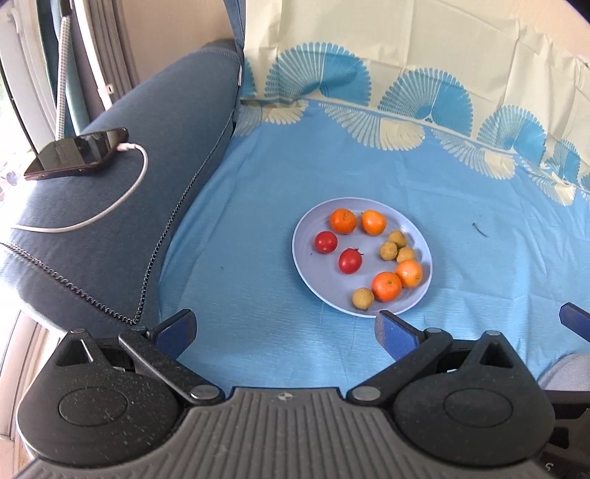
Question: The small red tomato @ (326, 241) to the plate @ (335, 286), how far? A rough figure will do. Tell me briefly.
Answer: approx 59 mm

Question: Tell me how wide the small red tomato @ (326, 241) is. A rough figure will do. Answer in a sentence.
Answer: I'd estimate 31 mm.

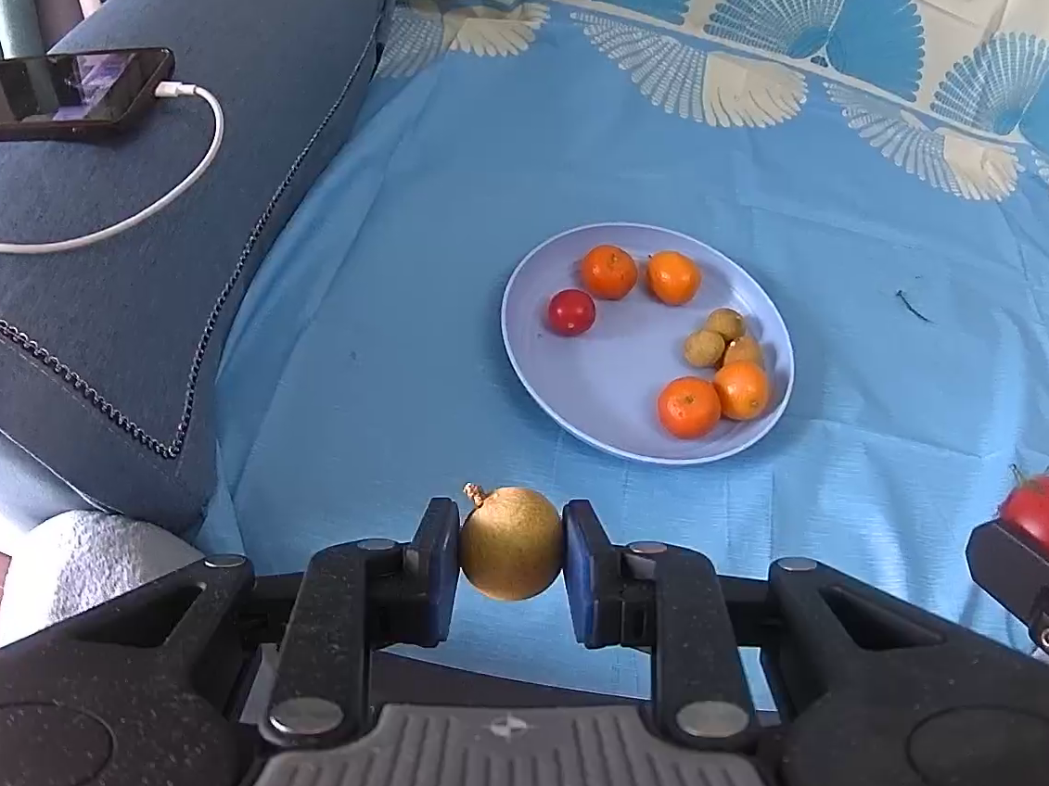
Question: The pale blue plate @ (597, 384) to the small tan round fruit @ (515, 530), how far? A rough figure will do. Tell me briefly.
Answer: approx 301 mm

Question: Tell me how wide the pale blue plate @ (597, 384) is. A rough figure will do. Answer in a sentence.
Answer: I'd estimate 192 mm.

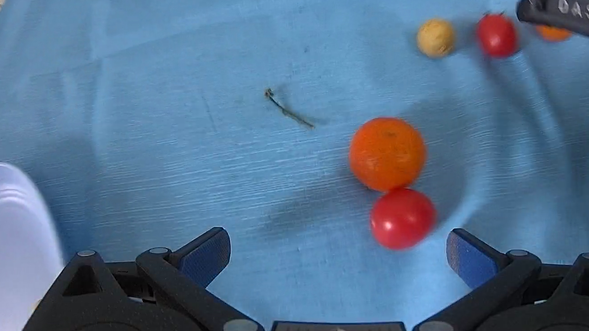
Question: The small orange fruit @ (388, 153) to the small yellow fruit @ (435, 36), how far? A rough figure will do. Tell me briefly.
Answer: approx 89 mm

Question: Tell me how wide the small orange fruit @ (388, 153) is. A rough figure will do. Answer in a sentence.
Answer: I'd estimate 36 mm.

